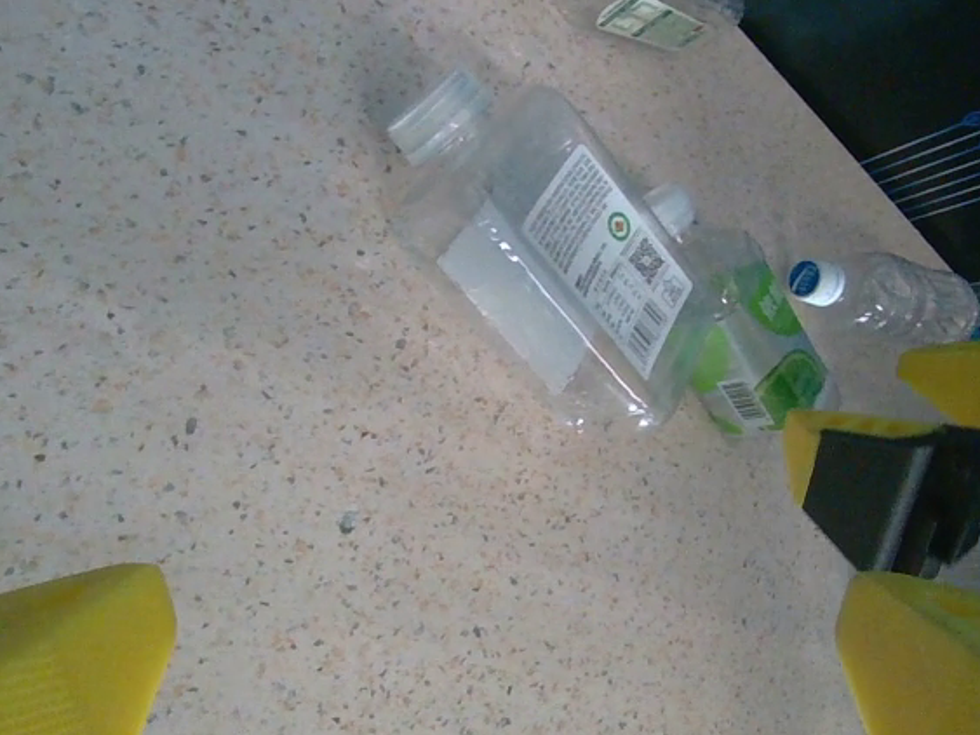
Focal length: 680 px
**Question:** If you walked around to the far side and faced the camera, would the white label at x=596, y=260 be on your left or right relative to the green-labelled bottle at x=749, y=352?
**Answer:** right

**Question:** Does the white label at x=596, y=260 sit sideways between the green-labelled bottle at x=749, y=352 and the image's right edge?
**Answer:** no

